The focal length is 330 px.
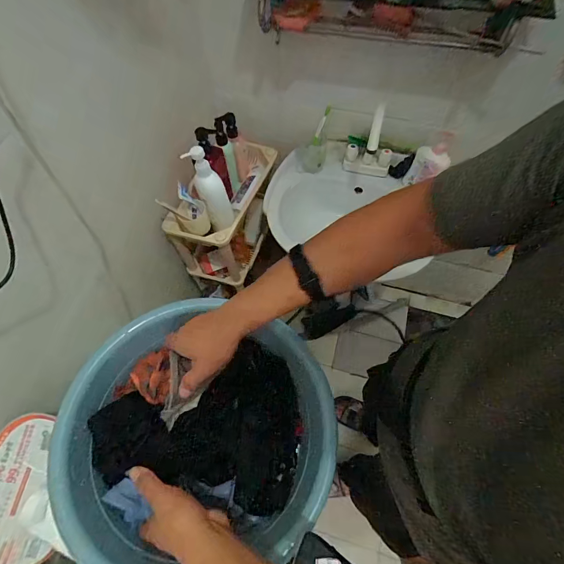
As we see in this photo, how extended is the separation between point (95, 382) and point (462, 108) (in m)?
1.07

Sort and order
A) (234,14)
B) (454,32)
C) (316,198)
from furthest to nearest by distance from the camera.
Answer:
(316,198) → (234,14) → (454,32)

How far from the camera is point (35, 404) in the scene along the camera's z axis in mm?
715

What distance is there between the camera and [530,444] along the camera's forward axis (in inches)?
15.34

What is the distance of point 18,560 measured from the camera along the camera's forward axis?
520mm

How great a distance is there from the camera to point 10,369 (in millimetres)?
671

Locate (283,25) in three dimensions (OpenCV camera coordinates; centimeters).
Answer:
(0.5, -63.3, 82.3)

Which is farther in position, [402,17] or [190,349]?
[402,17]

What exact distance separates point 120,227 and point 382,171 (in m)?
0.87

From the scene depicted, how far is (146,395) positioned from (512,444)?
0.50 m

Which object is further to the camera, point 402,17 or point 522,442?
point 402,17

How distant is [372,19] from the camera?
0.76m

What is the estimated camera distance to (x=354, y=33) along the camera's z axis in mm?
806

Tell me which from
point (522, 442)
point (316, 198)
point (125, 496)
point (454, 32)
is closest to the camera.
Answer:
point (522, 442)

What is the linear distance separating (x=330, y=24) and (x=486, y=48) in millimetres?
354

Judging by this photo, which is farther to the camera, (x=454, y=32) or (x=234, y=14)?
(x=234, y=14)

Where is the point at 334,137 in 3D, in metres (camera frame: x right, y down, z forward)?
(0.173, -0.477, 1.100)

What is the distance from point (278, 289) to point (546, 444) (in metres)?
0.35

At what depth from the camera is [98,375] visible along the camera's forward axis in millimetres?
497

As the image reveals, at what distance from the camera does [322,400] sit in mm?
515

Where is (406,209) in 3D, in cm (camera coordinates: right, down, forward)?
(14.7, -8.5, 39.4)

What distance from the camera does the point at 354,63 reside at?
883 mm

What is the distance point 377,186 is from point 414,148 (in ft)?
0.51
